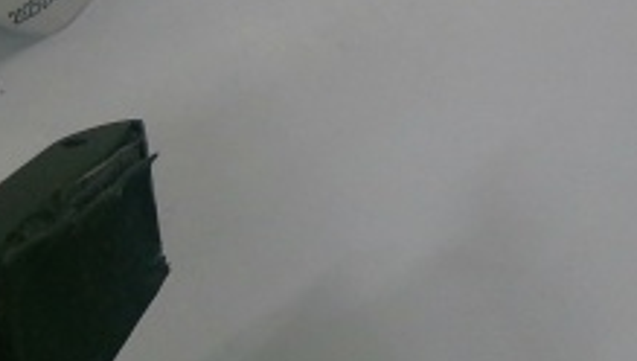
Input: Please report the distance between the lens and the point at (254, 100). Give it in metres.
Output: Maybe 0.172 m.
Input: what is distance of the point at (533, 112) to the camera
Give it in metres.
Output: The point at (533, 112) sits about 0.174 m away.
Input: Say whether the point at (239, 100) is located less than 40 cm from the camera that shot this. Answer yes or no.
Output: Yes
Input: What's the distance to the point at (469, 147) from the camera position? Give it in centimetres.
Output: About 16.7 cm.
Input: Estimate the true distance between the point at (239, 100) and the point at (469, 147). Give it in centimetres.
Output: Close to 6.3 cm.
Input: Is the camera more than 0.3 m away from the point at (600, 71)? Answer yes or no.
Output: No
